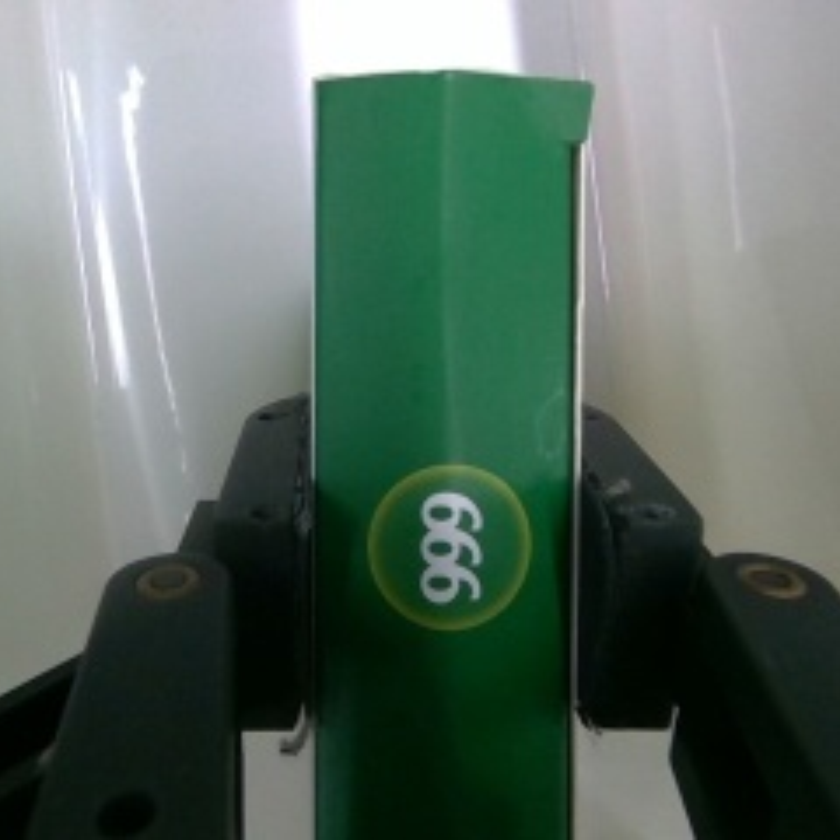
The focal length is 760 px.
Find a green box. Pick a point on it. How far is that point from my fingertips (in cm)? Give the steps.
Where the fingertips would meet: at (422, 463), depth ≈ 11.2 cm
Green box: at (449, 148), depth ≈ 7.9 cm
Forward = object depth - fingertip depth = 7.9 - 11.2 = -3.3 cm
Right of the fingertips ≈ 0.0 cm
Down from the fingertips ≈ -3.5 cm
Distance = sqrt(forward^2 + right^2 + down^2) = sqrt((-3.3)^2 + 0.0^2 + (-3.5)^2) = 4.8 cm
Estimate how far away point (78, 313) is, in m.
0.214
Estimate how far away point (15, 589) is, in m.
0.208
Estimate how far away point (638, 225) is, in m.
0.215
